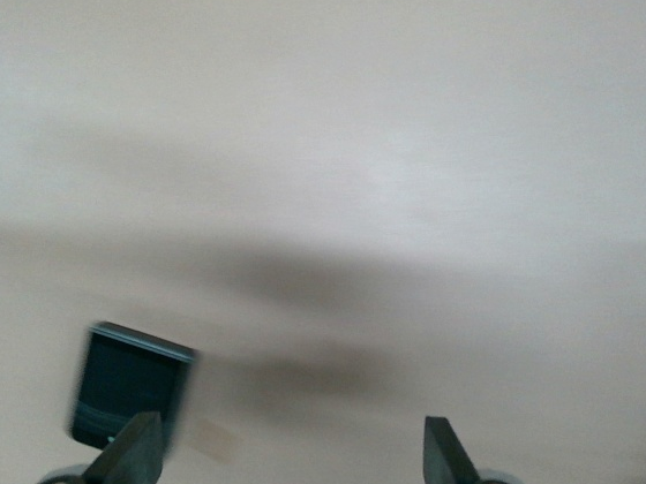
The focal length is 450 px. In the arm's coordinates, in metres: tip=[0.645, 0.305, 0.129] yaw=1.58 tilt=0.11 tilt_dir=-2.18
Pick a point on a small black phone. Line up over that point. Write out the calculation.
Small black phone: at (128, 383)
Where the gripper would land: (326, 342)
Gap right in the picture ≈ -0.131 m
Gap up in the picture ≈ -0.026 m
Picture right, in the arm's axes = (cos(yaw), sin(yaw)) = (cos(1.58), sin(1.58)) = (-0.009, 1.000)
Picture up, in the arm's axes = (-sin(yaw), cos(yaw)) = (-1.000, -0.009)
Move = gap right × picture right + gap up × picture up = -0.131 × (-0.009, 1.000) + (-0.026) × (-1.000, -0.009) = (0.027, -0.131) m
Target = tip + move = (0.645, 0.305) + (0.027, -0.131) = (0.672, 0.174) m
Length of the move = √(0.027² + (-0.131)²) = 0.134 m
Lined up to begin with (within 0.02 m)? 0.134 ≥ 0.02, so no
